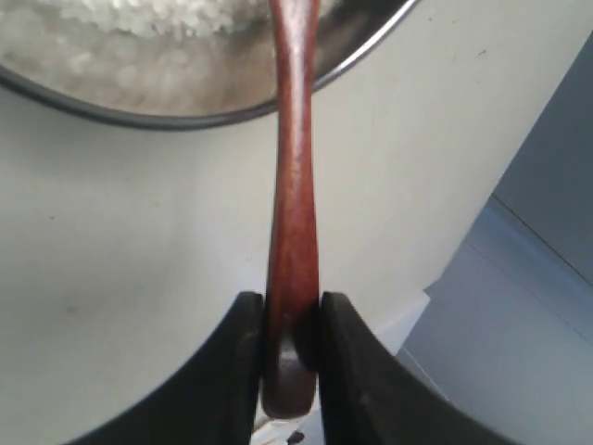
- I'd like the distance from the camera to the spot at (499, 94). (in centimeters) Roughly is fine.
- 37 centimeters.
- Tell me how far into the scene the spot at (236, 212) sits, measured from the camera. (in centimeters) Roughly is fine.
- 26 centimeters.
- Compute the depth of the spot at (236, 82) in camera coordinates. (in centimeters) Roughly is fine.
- 12 centimeters.
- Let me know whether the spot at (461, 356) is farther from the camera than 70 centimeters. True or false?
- True.
